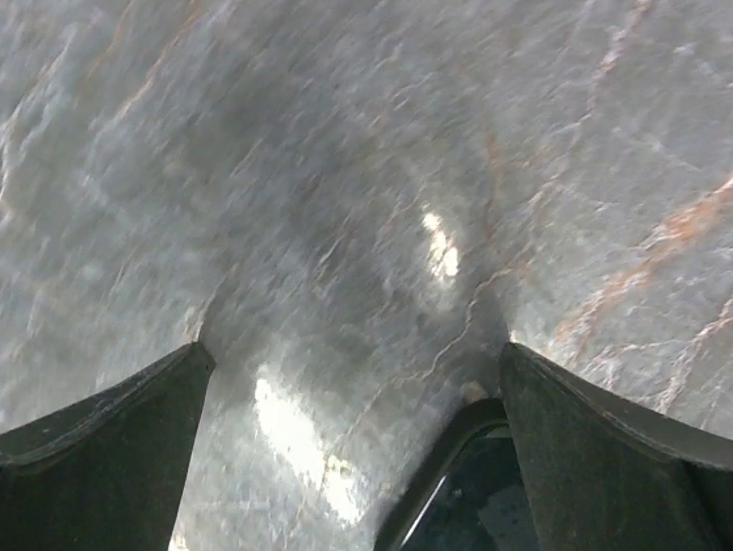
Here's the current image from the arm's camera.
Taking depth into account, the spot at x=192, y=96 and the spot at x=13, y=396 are 10.7 centimeters apart.
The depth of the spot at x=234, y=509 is 16.4 centimeters.
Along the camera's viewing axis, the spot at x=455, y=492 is 16.1 centimeters out.
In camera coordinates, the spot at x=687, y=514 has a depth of 6.5 centimeters.
